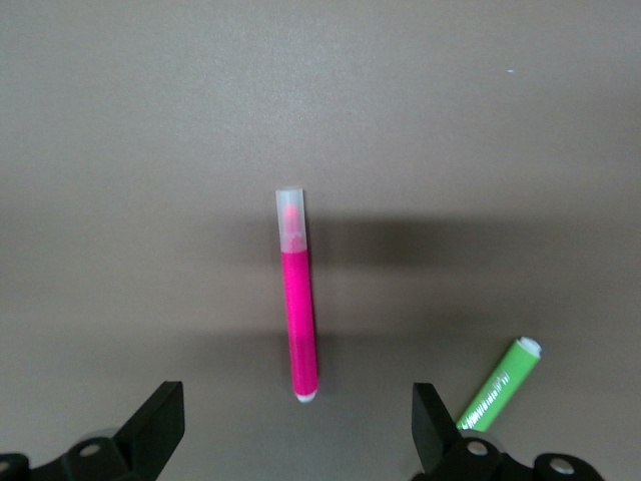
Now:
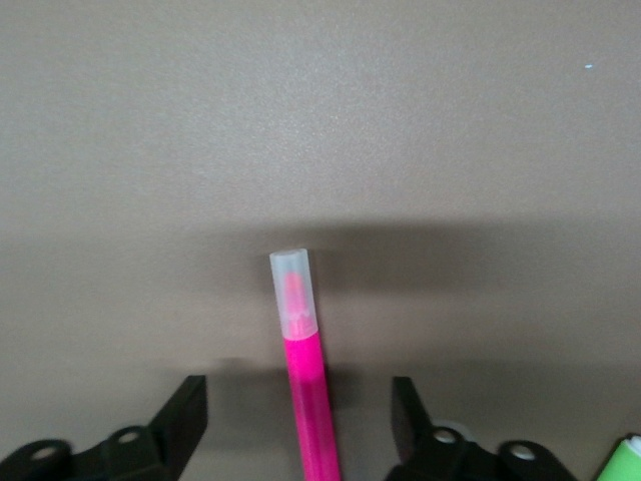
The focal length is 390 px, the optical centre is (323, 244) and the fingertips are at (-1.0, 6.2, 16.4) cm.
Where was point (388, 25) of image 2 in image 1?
[372, 29]
